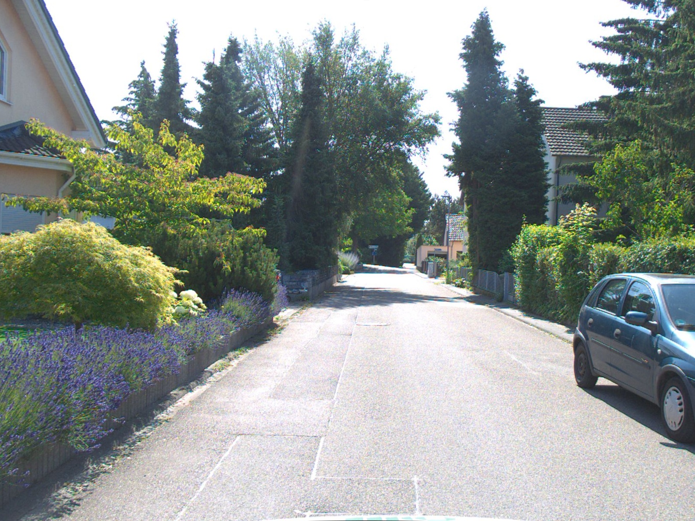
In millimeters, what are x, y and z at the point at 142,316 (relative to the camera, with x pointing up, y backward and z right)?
(-566, -7516, -2182)

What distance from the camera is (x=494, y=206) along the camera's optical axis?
101ft

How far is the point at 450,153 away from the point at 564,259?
58.5 ft

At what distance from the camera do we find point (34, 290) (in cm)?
681

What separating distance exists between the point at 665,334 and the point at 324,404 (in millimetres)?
3386

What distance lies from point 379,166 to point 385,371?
2525cm

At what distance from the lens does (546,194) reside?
3591 cm

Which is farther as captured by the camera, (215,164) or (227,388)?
(215,164)

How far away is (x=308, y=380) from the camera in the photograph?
840 centimetres

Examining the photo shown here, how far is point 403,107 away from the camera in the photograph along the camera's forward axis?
30.9m

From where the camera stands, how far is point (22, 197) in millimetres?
12139

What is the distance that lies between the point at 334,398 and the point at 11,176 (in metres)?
9.41

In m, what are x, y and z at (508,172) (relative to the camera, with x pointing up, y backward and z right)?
(3.71, -30.85, 7.12)

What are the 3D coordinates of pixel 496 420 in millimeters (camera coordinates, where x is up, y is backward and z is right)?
(-1387, -6368, 1355)

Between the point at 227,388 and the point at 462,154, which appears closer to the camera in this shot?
the point at 227,388

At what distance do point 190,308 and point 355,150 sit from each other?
24.1 meters

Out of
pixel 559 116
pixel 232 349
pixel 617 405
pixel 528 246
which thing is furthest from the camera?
pixel 559 116

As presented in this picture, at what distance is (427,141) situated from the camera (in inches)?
1381

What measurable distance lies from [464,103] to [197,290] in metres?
26.0

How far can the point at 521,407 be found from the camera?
6978mm

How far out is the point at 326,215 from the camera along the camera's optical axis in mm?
28138

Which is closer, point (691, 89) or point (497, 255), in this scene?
point (691, 89)

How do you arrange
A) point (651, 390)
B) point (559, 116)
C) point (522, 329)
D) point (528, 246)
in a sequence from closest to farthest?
point (651, 390)
point (522, 329)
point (528, 246)
point (559, 116)
